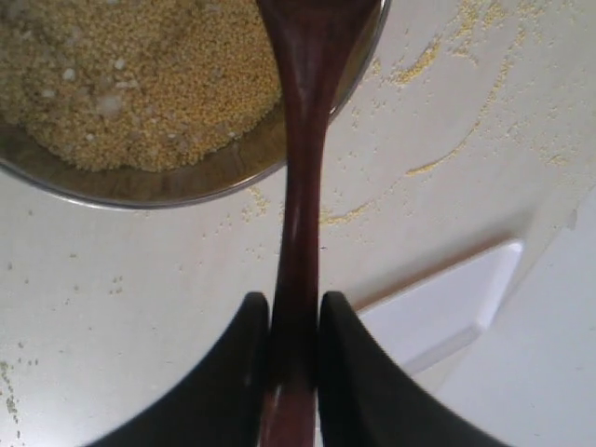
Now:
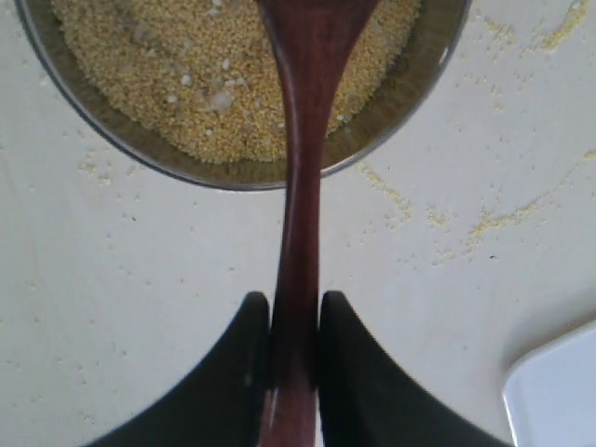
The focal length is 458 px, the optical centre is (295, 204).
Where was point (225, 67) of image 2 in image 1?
[118, 67]
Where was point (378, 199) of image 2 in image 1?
[239, 195]
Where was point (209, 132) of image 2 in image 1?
[90, 136]
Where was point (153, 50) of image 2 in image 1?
[30, 33]
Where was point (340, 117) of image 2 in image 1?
[232, 134]
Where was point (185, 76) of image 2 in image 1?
[69, 70]
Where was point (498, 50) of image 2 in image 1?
[364, 77]
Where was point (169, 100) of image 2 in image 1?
[44, 94]
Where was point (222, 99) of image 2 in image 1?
[110, 101]
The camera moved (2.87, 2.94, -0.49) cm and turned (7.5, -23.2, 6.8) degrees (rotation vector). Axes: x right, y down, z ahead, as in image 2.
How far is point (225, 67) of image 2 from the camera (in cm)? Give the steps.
Match in image 1: (118, 67)
Lens distortion: small
Corrected for the turn = (118, 67) rotated by (-7.5, 23.2, -6.8) degrees = (303, 147)
Shift in y = 147 - 67 = 80 px
Pixels from centre = 147 - 204 = -57 px
Depth = (focal length × move down - pixels from centre × move ahead) / shift = (458 × 2.94 - (-57) × (-0.49)) / 80 = (1346.52 - 27.93) / 80 = 1318.59 / 80 = 16.5 cm
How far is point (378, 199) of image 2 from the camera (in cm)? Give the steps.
Match in image 1: (239, 195)
Lens distortion: small
Corrected for the turn = (239, 195) rotated by (-7.5, 23.2, -6.8) degrees = (431, 252)
Shift in x = 431 - 378 = 53 px
Pixels from centre = 431 - 295 = 136 px
Depth = (focal length × move right - pixels from centre × move ahead) / shift = (458 × 2.87 - 136 × (-0.49)) / 53 = (1314.46 - (-66.64)) / 53 = 1381.1 / 53 = 26.1 cm
